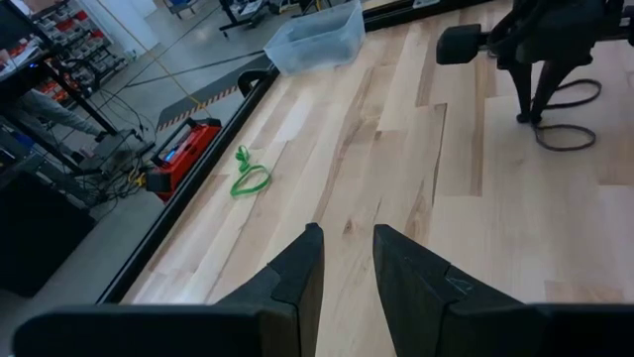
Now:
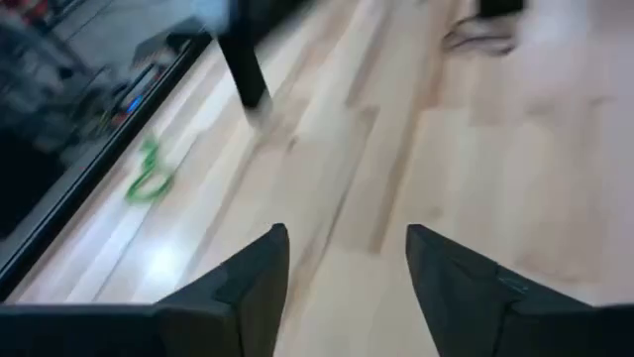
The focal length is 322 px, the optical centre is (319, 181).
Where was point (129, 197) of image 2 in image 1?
[232, 194]
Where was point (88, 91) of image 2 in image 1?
[117, 153]
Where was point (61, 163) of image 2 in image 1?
[91, 217]
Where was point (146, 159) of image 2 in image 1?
[240, 166]
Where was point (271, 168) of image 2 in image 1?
[364, 154]
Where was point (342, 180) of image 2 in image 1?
[431, 153]
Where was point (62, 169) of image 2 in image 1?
[93, 221]
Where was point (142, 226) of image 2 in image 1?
[253, 211]
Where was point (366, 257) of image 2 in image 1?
[470, 198]
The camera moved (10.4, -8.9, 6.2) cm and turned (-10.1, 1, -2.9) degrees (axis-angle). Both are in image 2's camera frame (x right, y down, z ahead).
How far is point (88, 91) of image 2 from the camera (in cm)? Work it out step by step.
Match in image 1: (117, 153)
Lens distortion: small
Corrected for the turn = (117, 153) rotated by (10.1, -1, 2.9) degrees = (105, 83)
Shift in x = 105 - 88 = 17 px
Pixels from centre = 105 - 319 = -214 px
Depth = (focal length * move right - pixels from centre * move ahead) / shift = (322 * 10.4 - (-214) * 6.2) / 17 = (3348.8 - (-1326.8)) / 17 = 4675.6 / 17 = 275.0 cm
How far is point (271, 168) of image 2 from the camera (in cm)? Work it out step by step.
Match in image 1: (364, 154)
Lens distortion: small
Corrected for the turn = (364, 154) rotated by (10.1, -1, 2.9) degrees = (362, 98)
Shift in x = 362 - 271 = 91 px
Pixels from centre = 362 - 319 = 43 px
Depth = (focal length * move right - pixels from centre * move ahead) / shift = (322 * 10.4 - 43 * 6.2) / 91 = (3348.8 - 266.6) / 91 = 3082.2 / 91 = 33.9 cm
